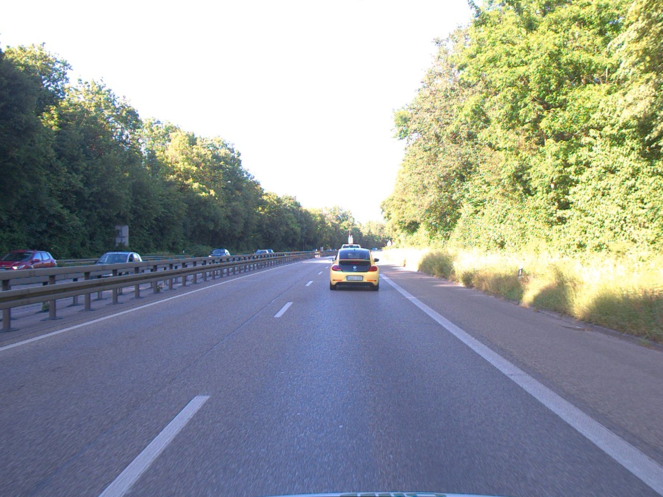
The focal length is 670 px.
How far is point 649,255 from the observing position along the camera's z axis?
18.4 meters

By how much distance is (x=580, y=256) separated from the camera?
23.4m

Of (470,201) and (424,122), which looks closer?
(470,201)

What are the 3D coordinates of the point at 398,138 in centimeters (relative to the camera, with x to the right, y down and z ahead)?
(659, -1026, 6546)

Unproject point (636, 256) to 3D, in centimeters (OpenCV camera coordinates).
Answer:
(886, 21, 1909)

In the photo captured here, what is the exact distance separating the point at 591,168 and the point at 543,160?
4.73 m

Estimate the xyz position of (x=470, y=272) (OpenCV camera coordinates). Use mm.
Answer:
(5611, 933, 26863)

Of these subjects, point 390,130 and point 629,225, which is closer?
point 629,225

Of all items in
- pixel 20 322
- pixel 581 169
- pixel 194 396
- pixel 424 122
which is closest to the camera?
pixel 194 396

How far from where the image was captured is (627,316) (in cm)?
1227

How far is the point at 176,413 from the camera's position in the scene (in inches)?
249

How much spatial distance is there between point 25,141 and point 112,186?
22044 millimetres

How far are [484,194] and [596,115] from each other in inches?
844

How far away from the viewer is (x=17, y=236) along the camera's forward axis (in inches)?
1850

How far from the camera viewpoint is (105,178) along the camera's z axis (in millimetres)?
61586

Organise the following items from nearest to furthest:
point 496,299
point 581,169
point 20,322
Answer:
point 20,322 → point 496,299 → point 581,169

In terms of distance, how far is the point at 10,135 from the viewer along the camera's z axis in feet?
136

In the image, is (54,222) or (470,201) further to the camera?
(54,222)

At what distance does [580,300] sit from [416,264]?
3405cm

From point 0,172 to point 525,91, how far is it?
3476 centimetres

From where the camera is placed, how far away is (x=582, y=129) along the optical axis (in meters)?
25.1

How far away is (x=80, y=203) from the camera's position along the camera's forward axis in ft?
191

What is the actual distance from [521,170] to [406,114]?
28853 millimetres
